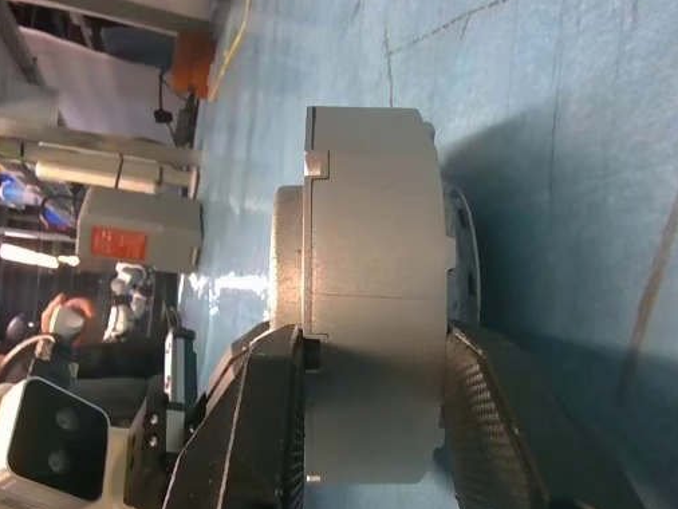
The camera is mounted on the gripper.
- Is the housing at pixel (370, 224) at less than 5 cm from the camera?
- no
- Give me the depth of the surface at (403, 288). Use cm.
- 9.2 cm
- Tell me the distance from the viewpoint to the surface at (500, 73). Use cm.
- 14.3 cm
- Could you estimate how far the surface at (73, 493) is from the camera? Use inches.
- 7.1 in
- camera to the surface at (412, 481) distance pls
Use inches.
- 4.1 in
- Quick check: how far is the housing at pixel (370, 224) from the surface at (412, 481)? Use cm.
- 5.1 cm
